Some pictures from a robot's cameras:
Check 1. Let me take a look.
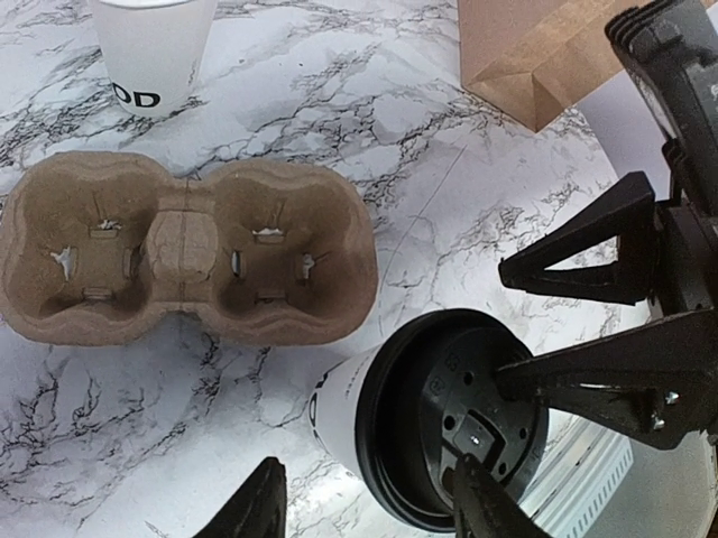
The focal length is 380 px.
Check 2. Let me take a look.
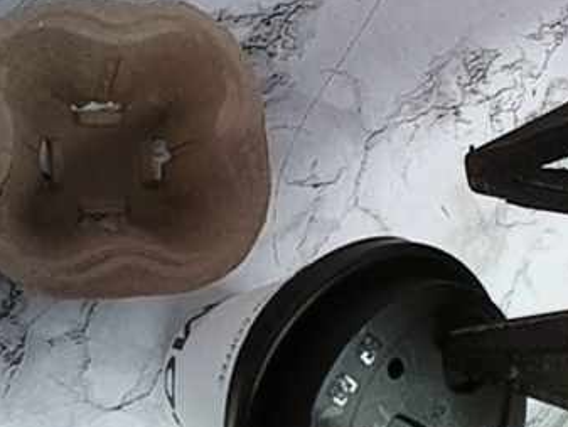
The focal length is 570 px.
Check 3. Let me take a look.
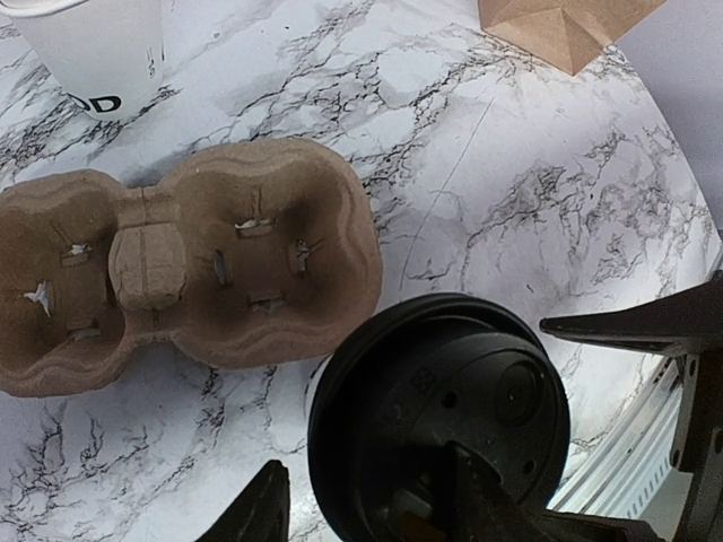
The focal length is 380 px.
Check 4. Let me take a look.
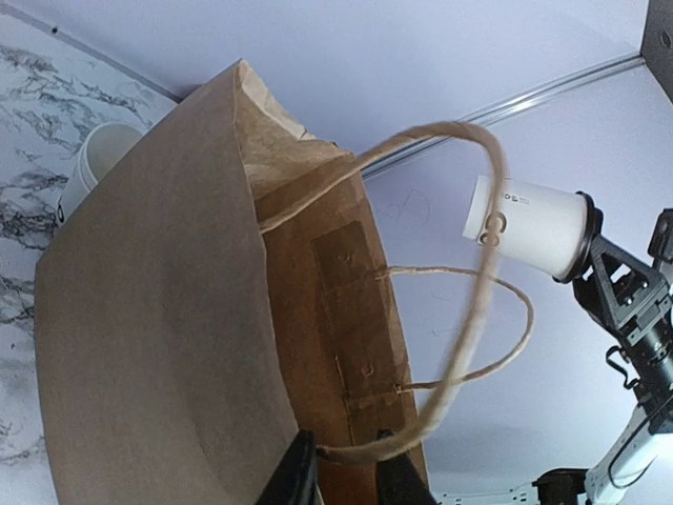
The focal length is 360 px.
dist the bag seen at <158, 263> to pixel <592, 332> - 29.3 inches
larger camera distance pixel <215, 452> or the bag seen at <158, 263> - the bag seen at <158, 263>
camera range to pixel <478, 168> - 30.7 inches
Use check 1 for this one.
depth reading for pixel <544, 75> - 13.8 inches
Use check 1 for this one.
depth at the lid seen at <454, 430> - 4.6 inches
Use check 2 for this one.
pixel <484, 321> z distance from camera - 5.3 inches
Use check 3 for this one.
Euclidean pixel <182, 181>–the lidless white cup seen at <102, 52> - 3.2 inches
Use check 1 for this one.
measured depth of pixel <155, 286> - 6.7 inches
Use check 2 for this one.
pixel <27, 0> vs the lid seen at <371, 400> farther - pixel <27, 0>
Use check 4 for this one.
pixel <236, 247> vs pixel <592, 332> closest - pixel <236, 247>
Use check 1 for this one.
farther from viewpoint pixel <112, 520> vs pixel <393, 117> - pixel <393, 117>
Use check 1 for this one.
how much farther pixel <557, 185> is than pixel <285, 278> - 6.5 inches
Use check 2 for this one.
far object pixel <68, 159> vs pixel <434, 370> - pixel <68, 159>
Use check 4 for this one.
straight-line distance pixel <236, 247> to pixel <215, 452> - 3.0 inches
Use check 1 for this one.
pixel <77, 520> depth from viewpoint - 5.6 inches
